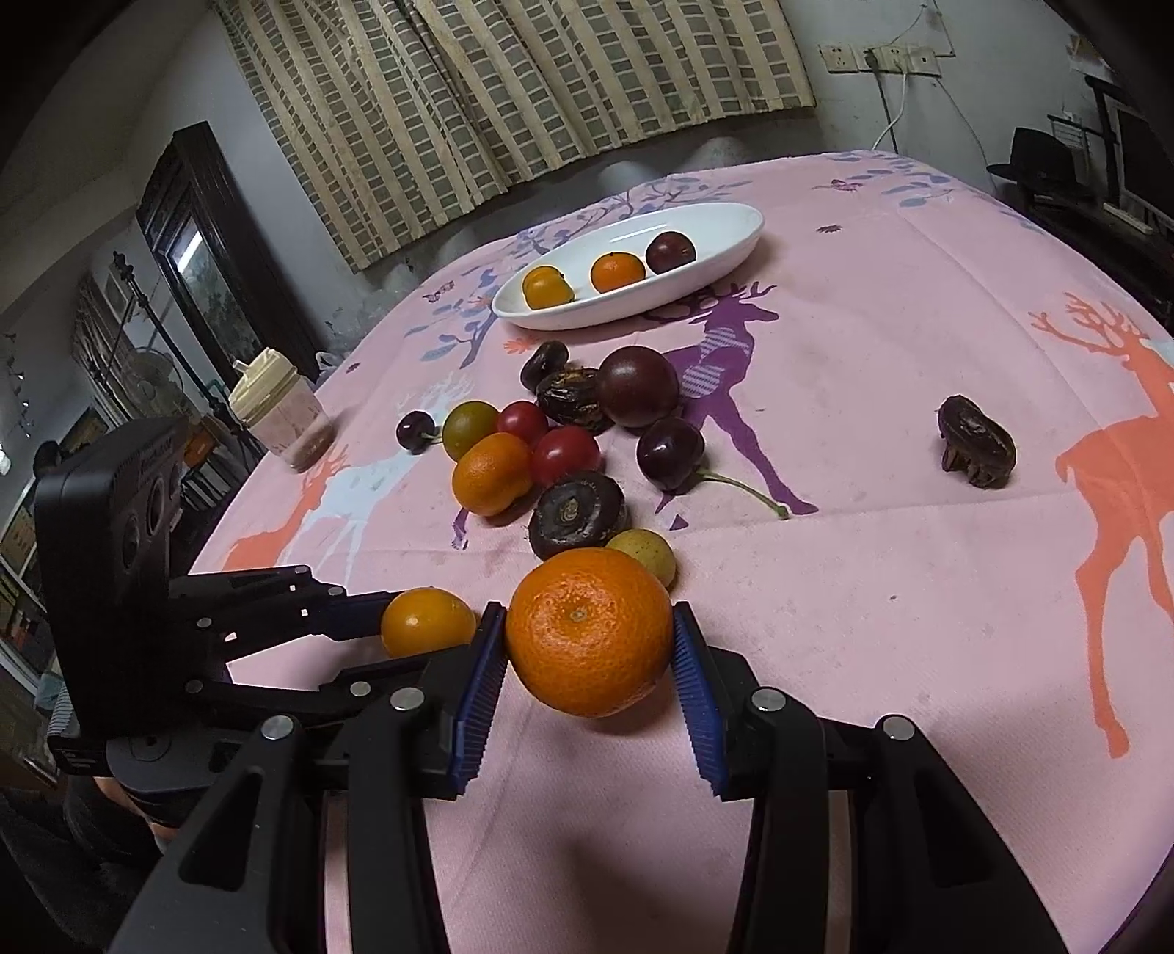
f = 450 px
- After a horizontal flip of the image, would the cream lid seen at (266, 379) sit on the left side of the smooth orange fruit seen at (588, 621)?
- no
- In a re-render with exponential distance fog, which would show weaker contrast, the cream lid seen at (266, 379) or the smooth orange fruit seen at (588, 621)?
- the cream lid
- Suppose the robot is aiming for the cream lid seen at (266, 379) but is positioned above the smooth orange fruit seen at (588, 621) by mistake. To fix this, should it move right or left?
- left
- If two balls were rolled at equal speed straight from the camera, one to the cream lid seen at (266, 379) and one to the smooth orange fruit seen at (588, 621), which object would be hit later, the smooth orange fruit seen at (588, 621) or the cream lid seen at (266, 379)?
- the cream lid
